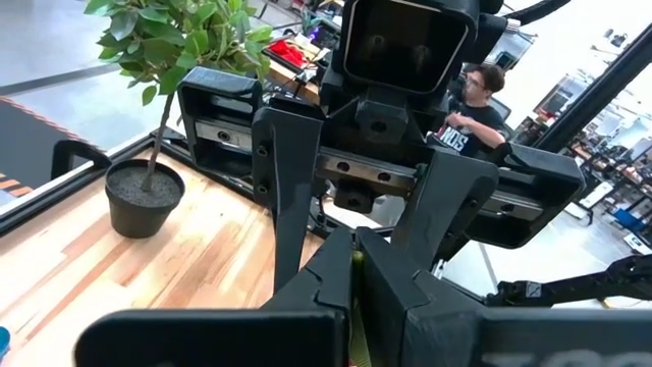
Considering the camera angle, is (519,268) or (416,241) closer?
(416,241)

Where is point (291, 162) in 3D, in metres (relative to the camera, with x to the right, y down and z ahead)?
(-0.014, -0.009, 0.132)

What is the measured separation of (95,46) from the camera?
8.759ft

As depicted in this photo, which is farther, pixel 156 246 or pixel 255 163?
pixel 156 246

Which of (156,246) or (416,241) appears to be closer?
(416,241)

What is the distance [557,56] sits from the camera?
397.1 centimetres

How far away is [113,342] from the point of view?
0.116 ft

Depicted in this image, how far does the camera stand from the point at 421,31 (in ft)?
0.41

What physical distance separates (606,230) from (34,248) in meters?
6.62

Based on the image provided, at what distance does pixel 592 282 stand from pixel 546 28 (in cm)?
436.4

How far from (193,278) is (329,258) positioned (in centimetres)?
55.8

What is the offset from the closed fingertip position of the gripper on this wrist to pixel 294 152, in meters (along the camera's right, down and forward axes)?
(-0.023, -0.033, 0.023)

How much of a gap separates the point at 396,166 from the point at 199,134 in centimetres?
9.8

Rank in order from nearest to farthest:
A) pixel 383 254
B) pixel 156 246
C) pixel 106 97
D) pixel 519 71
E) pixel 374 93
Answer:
1. pixel 383 254
2. pixel 374 93
3. pixel 156 246
4. pixel 106 97
5. pixel 519 71

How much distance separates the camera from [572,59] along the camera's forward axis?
3940 millimetres

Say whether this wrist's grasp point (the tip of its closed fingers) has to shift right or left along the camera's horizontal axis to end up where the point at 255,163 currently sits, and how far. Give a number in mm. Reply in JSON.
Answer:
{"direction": "left", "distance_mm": 43}

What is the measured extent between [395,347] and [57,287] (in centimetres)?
56.4

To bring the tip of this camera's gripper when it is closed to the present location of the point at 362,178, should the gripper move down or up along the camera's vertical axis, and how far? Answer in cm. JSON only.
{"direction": "up", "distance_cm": 2.3}

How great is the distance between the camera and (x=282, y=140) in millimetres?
133

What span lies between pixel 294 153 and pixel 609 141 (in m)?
6.23

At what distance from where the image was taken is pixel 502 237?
0.566ft

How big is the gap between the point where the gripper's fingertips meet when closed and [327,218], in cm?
74.5

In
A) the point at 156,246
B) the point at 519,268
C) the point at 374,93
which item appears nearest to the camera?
the point at 374,93

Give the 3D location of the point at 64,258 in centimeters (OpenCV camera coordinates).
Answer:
(-39.6, 10.8, 49.1)

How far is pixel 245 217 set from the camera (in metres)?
0.74

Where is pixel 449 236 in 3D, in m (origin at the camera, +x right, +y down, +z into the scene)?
(0.054, 0.022, 0.145)

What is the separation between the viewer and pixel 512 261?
128.46 inches
